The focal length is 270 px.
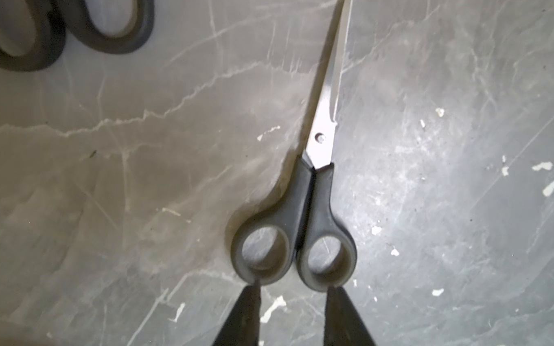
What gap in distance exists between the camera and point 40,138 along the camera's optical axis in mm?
125

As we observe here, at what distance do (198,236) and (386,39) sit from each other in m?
0.126

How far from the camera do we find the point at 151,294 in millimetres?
152

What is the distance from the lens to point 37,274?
146 millimetres

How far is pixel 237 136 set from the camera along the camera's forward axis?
0.127m

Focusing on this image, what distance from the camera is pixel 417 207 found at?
0.141 meters

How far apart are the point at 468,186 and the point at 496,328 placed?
0.095 m

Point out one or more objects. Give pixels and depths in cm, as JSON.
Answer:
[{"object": "grey marble table", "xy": [489, 164], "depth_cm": 13.4}]

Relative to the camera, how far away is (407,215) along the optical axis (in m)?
0.143

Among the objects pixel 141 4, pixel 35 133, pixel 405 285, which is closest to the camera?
pixel 141 4

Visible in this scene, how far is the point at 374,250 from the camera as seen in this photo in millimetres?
149

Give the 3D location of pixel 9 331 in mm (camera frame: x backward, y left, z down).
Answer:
(-156, 139, 76)

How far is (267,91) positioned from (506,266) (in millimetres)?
163

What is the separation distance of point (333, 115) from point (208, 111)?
0.187 feet

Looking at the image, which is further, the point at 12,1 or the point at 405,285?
the point at 405,285

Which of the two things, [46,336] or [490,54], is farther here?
[46,336]

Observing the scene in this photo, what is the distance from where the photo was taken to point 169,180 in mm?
133

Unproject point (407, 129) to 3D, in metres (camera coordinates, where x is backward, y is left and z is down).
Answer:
(-0.128, -0.063, -0.020)
